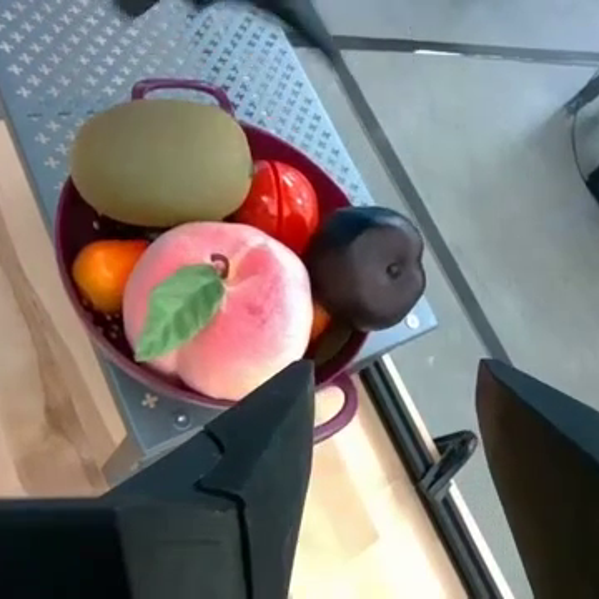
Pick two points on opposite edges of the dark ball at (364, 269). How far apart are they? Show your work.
Physical size ≈ 5.4 cm
Edges: (364, 207), (364, 330)
Size in pixels = 330 - 207 = 123 px
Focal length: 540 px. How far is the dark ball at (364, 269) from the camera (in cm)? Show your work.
Depth = focal length × physical size / size in pixels = 540 × 5.4 / 123 = 23.7 cm
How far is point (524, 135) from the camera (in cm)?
254.0
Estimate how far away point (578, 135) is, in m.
2.752
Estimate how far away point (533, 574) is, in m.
0.083
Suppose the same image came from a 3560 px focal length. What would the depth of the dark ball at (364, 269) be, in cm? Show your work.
Depth = focal length × physical size / size in pixels = 3560 × 5.4 / 123 = 156.3 cm
